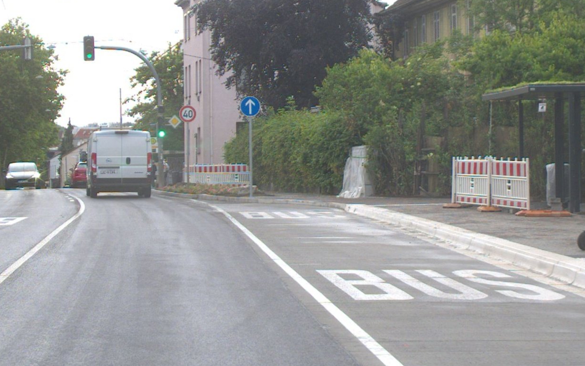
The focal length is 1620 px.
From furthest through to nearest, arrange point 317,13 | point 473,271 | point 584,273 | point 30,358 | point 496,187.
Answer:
1. point 317,13
2. point 496,187
3. point 473,271
4. point 584,273
5. point 30,358

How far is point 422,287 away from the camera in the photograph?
17.8 meters

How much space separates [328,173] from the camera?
166 feet

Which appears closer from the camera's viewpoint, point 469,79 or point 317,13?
point 469,79

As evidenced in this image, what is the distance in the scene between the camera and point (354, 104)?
154 ft

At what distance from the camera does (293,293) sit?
56.3ft

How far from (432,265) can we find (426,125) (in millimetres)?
23083

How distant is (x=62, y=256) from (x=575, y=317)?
9641 mm

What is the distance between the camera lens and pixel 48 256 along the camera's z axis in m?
22.8

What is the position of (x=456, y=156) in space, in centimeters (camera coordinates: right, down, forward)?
(428, -69, 4259)

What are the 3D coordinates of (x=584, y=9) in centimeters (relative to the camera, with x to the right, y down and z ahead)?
(745, -440, 4163)

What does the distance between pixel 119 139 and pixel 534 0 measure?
554 inches

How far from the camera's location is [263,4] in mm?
67564

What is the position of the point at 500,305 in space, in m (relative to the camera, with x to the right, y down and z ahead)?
(2.03, 1.18, 15.92)

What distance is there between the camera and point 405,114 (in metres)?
45.3

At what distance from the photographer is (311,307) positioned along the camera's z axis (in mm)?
15551

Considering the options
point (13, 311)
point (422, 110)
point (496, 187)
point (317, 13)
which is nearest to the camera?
point (13, 311)

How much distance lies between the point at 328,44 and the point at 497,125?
25.0 meters

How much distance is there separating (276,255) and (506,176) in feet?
37.3

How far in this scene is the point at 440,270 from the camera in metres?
20.0

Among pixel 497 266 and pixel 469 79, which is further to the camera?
pixel 469 79

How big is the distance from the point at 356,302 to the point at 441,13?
2019 inches

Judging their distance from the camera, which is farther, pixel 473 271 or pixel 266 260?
pixel 266 260
